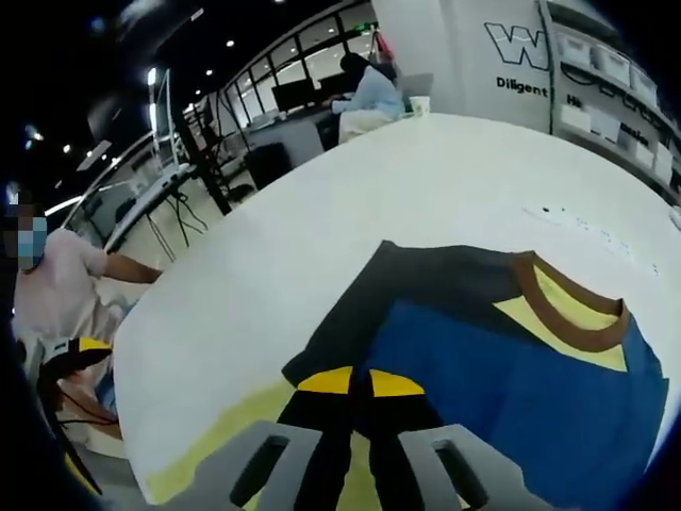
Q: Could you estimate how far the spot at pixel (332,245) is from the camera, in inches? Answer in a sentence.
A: The camera is separated from the spot at pixel (332,245) by 9.4 inches.
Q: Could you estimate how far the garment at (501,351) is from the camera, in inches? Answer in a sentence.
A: The camera is separated from the garment at (501,351) by 4.6 inches.
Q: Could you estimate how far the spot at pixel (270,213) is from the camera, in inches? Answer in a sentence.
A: The camera is separated from the spot at pixel (270,213) by 13.1 inches.
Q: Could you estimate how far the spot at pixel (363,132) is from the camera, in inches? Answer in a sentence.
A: The camera is separated from the spot at pixel (363,132) by 61.1 inches.
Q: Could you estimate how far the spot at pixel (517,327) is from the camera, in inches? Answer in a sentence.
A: The camera is separated from the spot at pixel (517,327) by 4.9 inches.
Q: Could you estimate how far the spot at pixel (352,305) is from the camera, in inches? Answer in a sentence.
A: The camera is separated from the spot at pixel (352,305) by 6.7 inches.
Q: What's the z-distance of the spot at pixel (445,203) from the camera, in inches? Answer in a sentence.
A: Measured from the camera, the spot at pixel (445,203) is 9.8 inches away.
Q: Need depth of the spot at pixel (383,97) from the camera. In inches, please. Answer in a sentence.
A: The camera depth at the spot at pixel (383,97) is 54.8 inches.
